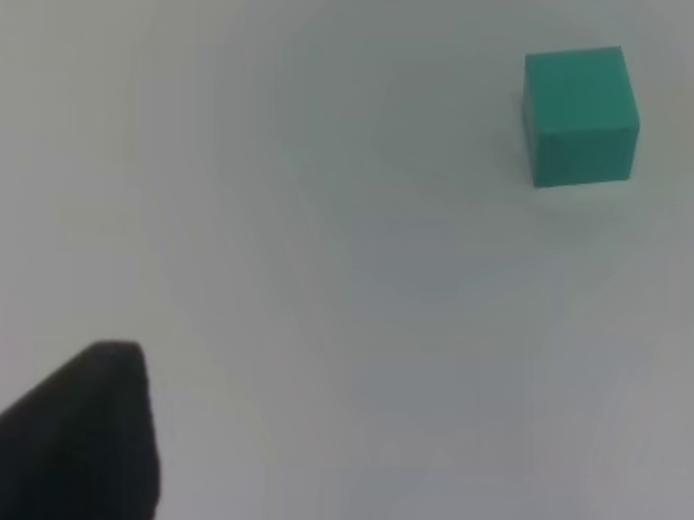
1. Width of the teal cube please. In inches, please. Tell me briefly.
It's about 1.7 inches across.
